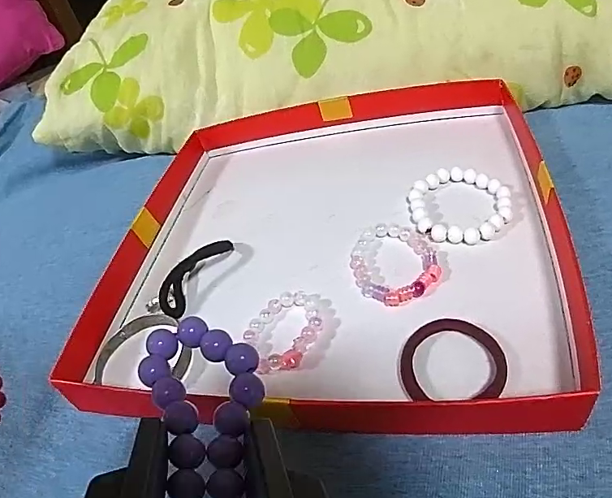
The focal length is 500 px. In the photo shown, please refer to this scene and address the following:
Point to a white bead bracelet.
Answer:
(459, 205)

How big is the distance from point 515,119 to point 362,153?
4.58 inches

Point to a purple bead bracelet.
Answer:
(201, 420)

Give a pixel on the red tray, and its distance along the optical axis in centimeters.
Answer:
(354, 416), 19.2 centimeters

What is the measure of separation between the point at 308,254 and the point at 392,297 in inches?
2.61

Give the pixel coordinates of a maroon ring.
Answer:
[455,371]

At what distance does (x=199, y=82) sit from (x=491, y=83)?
254 mm

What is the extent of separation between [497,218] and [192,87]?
0.295m

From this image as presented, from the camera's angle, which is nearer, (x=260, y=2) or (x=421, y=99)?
(x=421, y=99)

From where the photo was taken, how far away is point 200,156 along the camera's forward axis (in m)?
0.425

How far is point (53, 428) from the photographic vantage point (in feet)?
0.799

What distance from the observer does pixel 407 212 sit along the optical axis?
0.302 metres

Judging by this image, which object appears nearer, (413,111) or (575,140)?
(575,140)

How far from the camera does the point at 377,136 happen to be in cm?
37.6

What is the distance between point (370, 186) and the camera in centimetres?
33.1

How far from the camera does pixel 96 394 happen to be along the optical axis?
22.9cm

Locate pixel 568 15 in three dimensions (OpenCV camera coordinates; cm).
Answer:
(21.4, -18.2, 32.2)

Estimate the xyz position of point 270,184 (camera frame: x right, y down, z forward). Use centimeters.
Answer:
(-2.5, -4.7, 36.8)

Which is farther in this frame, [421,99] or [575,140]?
[421,99]

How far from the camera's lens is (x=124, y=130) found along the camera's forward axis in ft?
1.484

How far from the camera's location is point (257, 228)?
0.331 m
